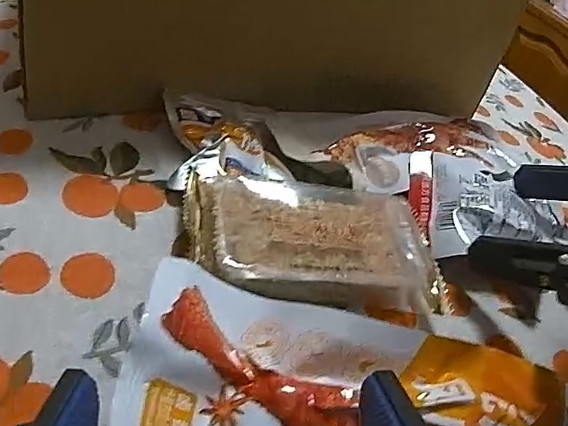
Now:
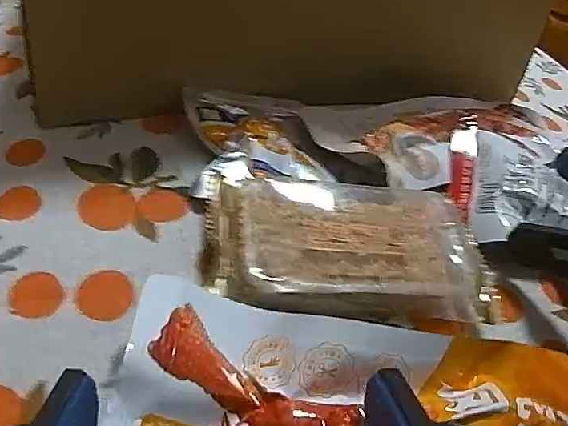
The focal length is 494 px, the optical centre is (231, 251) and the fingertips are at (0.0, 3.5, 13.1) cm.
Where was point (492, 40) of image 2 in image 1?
[456, 57]
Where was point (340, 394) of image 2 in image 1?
[326, 376]
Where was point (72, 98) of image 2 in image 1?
[59, 92]
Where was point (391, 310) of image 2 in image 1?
[350, 299]
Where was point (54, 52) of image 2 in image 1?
[46, 49]
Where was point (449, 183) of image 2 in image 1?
[409, 193]
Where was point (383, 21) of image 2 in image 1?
[353, 36]
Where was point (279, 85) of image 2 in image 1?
[253, 91]
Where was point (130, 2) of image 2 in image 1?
[121, 6]
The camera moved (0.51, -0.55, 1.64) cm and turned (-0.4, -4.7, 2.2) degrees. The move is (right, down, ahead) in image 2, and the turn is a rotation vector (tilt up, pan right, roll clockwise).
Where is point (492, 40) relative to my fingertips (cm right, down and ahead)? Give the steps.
Same point in image 1: (456, 57)
Lens distortion: too large to triangulate
Depth ≈ 24.9 cm
Right of the camera ≈ 15.8 cm
Down from the camera ≈ -12.8 cm
Offset = (right, down, depth) - fingertips = (15.8, -12.8, 24.9) - (0.0, 3.5, 13.1) = (15.8, -16.3, 11.8) cm
If I closed now, would that point be between the fingertips? no
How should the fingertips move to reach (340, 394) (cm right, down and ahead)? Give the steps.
Same point in image 1: (326, 376)
Lens distortion: too large to triangulate
Depth ≈ 13.3 cm
Right of the camera ≈ 3.1 cm
Down from the camera ≈ 4.0 cm
Offset = (right, down, depth) - fingertips = (3.1, 4.0, 13.3) - (0.0, 3.5, 13.1) = (3.1, 0.5, 0.2) cm
If I closed now, would that point be between the fingertips? maybe
